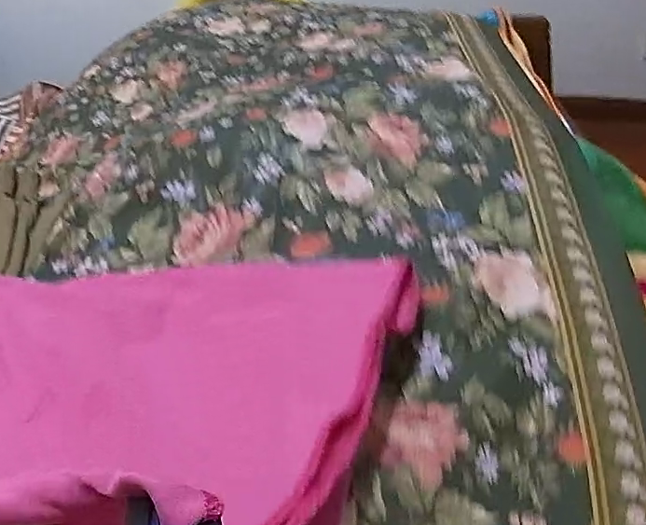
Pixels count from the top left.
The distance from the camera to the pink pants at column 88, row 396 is 204 millimeters.
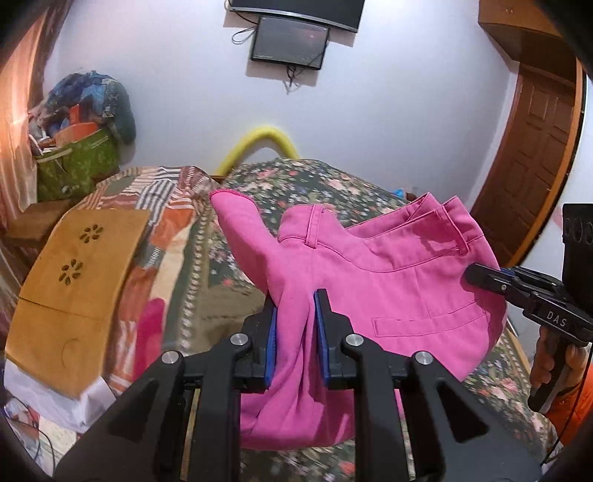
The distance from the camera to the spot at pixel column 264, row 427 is 73 millimeters.
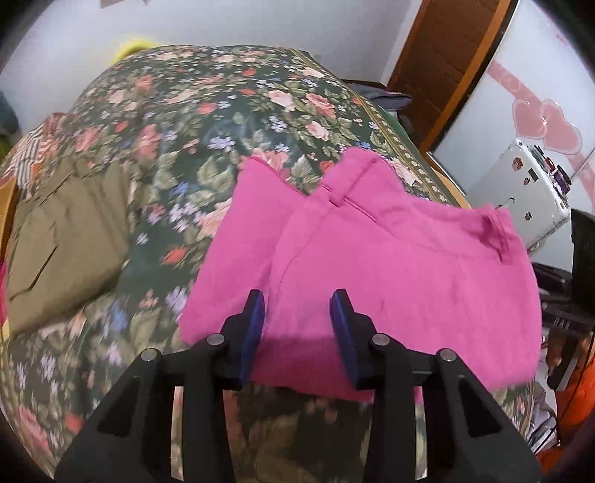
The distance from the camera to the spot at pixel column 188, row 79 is 331 millimeters.
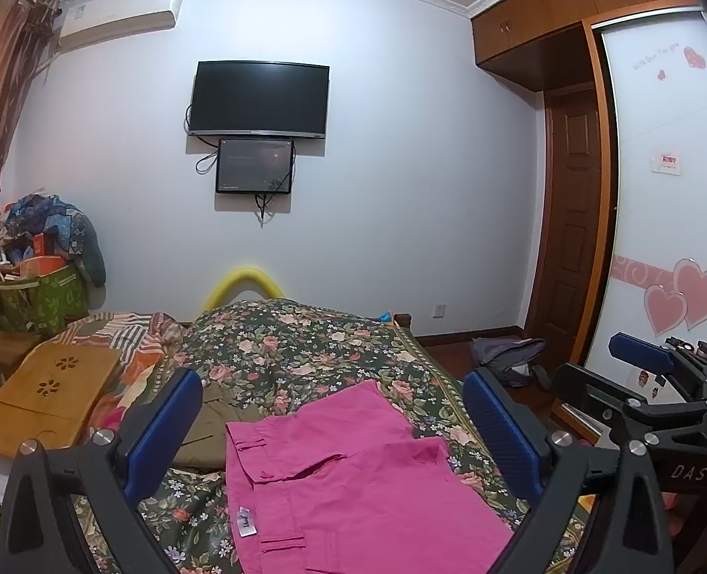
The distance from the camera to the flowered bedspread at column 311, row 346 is 836 millimeters.
